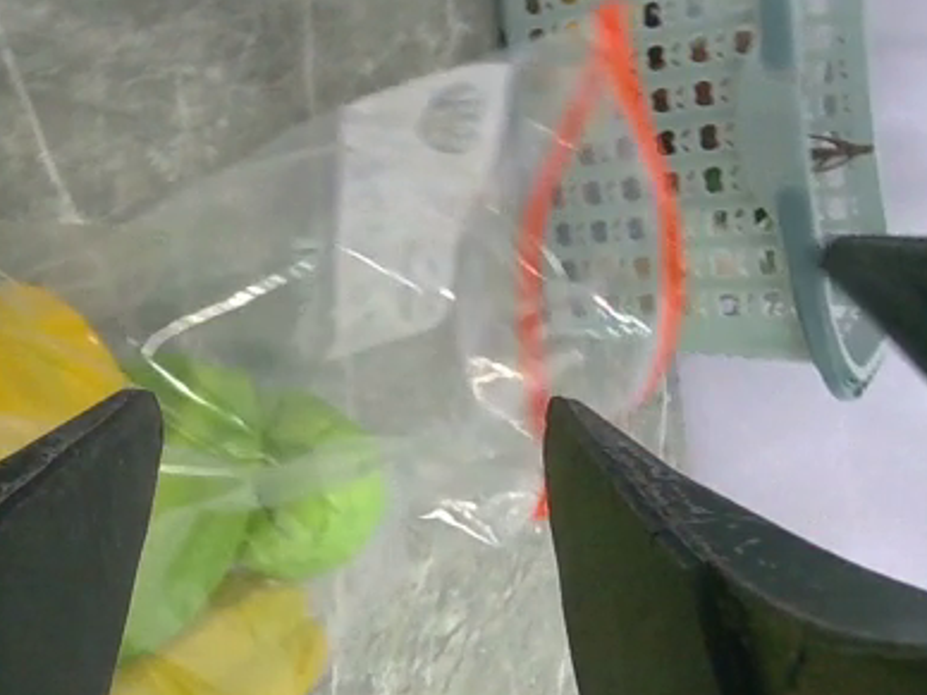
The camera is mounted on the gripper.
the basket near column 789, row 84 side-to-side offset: right 7in
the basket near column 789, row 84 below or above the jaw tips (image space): above
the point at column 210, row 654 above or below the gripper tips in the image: below
